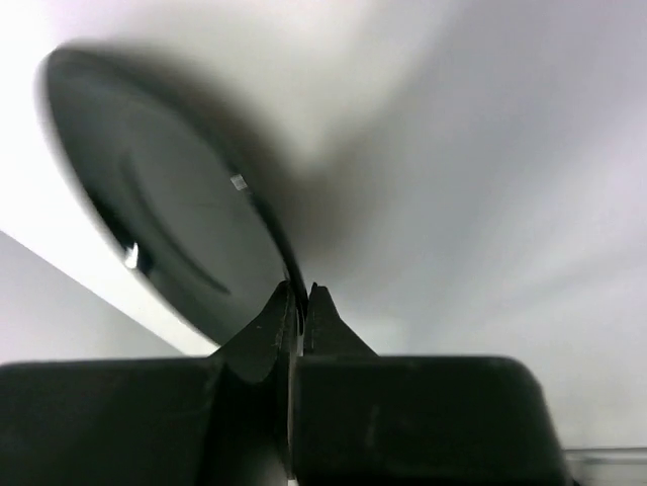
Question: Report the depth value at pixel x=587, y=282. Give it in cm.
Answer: 13.3 cm

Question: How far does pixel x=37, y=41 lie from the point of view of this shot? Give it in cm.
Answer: 17.0 cm

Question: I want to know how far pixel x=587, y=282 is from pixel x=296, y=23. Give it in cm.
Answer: 12.5 cm

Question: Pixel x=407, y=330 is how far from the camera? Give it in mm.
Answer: 194 mm

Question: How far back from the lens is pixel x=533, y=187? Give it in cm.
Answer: 11.8 cm

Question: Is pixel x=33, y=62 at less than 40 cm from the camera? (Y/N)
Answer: Y

